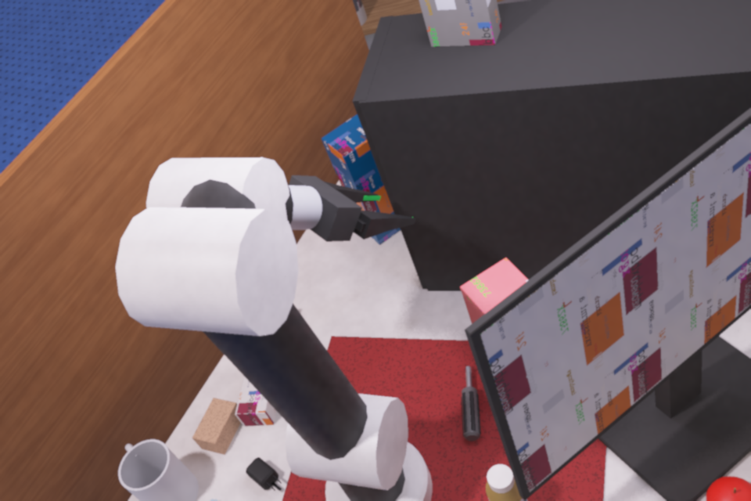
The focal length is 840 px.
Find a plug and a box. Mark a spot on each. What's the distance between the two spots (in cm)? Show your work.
Plug: at (263, 474), depth ≈ 115.7 cm
Box: at (217, 427), depth ≈ 121.8 cm
Offset across the image ≈ 9.1 cm
Depth offset = 121.8 - 115.7 = 6.1 cm
Distance = √(offset across the image² + depth offset²) = √(9.1² + 6.1²) = 11.0 cm
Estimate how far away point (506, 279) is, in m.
1.041
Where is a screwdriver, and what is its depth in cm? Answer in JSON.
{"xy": [470, 409], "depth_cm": 113.4}
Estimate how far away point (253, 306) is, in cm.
67.4
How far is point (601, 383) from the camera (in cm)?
87.3
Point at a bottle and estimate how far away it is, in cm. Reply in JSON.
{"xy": [501, 484], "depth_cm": 97.1}
